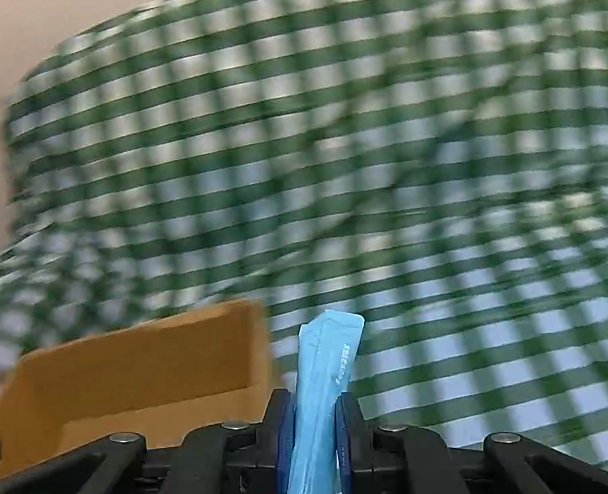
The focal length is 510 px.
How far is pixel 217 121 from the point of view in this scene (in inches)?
27.45

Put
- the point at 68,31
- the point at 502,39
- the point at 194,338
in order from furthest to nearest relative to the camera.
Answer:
the point at 68,31
the point at 502,39
the point at 194,338

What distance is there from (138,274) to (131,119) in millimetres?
233

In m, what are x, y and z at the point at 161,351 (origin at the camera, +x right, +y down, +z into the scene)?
(-0.141, 0.102, 0.483)

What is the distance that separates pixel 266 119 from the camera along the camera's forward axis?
0.69 m

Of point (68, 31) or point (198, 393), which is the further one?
point (68, 31)

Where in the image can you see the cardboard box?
[157, 373]

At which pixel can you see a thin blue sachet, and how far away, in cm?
(325,373), 14.7 cm

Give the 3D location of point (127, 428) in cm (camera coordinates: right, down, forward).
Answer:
(-18.8, 18.9, 49.2)

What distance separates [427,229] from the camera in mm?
683

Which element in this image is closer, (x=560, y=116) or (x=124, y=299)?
(x=560, y=116)

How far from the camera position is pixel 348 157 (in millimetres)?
681

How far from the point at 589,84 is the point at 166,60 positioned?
607 millimetres

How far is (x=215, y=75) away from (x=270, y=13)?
116mm

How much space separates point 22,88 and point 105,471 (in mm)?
814

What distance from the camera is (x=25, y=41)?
81.5cm

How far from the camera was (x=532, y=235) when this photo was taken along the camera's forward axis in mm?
631

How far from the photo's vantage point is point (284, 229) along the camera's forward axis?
0.71 metres

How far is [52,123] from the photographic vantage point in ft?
2.35
